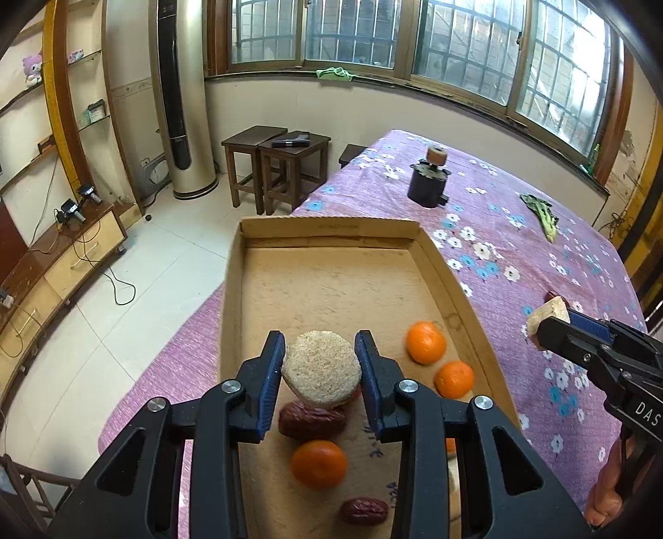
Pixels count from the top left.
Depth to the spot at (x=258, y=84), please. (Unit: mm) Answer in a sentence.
In this image, the depth of the spot at (x=258, y=84) is roughly 1291mm.
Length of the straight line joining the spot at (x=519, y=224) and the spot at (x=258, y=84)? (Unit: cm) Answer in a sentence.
The distance from the spot at (x=519, y=224) to the spot at (x=258, y=84) is 163.4cm.
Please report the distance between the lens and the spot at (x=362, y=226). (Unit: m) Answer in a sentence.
From where the picture was taken, the spot at (x=362, y=226) is about 0.266m away.
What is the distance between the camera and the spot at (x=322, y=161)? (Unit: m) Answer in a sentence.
The spot at (x=322, y=161) sits 1.458m from the camera.
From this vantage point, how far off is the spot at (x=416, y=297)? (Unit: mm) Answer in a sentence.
Seen from the camera, the spot at (x=416, y=297) lies at a depth of 247mm.
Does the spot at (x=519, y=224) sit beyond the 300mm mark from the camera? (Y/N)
Y.
